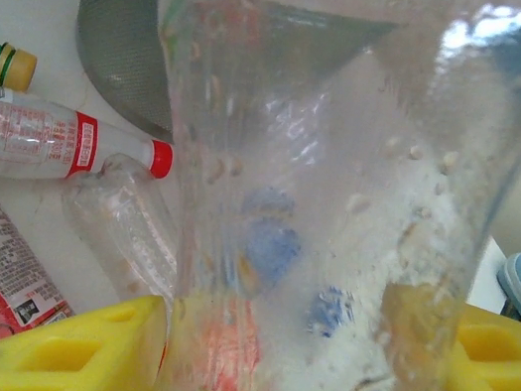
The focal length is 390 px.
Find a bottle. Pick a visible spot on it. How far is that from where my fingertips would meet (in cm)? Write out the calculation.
Where the fingertips would meet: pixel (272, 310), depth ≈ 9.4 cm
Bottle: pixel (10, 133), depth ≈ 22.6 cm
Forward = object depth - fingertip depth = 22.6 - 9.4 = 13.2 cm
Right of the fingertips ≈ -15.1 cm
Down from the fingertips ≈ -5.3 cm
Straight-line distance = √(forward² + right² + down²) = √(13.2² + (-15.1)² + (-5.3)²) = 20.7 cm
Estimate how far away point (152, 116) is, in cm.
32.7
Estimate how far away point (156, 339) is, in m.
0.09
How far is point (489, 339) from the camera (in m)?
0.07
